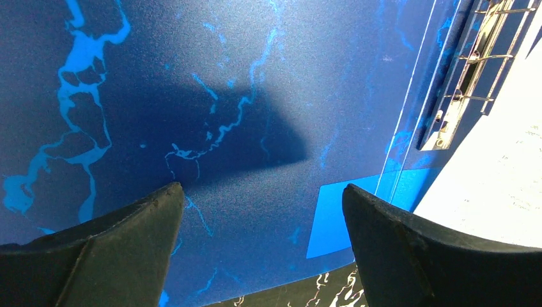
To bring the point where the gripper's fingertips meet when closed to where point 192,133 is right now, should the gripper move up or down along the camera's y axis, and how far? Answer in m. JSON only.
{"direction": "up", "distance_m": 0.029}

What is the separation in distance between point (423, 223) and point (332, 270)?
17.3 cm

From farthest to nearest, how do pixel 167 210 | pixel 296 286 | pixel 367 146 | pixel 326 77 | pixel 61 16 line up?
pixel 296 286, pixel 367 146, pixel 326 77, pixel 167 210, pixel 61 16

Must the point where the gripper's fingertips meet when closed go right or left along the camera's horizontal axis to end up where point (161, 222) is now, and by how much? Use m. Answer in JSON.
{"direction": "left", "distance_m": 0.043}

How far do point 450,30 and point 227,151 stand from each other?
149 mm

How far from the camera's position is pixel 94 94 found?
0.375 ft

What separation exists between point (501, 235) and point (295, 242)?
0.155 metres

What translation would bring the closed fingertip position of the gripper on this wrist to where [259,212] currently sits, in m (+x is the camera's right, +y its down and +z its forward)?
(-0.002, 0.018, 0.029)

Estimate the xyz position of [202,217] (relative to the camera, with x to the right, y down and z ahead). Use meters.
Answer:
(-0.038, 0.036, 0.165)

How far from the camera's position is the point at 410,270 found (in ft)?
0.261

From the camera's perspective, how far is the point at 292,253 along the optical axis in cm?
21.1

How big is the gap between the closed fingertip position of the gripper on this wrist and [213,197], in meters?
0.031

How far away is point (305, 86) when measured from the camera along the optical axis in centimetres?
14.7

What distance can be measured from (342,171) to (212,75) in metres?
0.108

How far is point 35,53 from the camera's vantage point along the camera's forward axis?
10.1 cm

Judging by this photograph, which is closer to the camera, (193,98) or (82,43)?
(82,43)

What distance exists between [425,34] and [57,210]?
217 mm

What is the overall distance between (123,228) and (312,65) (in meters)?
0.112

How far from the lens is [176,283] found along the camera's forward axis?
0.607 ft

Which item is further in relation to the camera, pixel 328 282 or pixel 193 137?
pixel 328 282

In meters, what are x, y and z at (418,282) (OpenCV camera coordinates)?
(0.042, 0.035, 0.076)

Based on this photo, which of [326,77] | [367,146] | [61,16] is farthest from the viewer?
[367,146]

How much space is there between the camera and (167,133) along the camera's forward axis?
13.4 centimetres

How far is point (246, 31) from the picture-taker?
0.123 meters

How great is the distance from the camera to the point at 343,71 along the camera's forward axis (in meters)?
0.150

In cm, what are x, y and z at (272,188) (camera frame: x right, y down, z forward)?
(0.4, 2.0, 17.3)
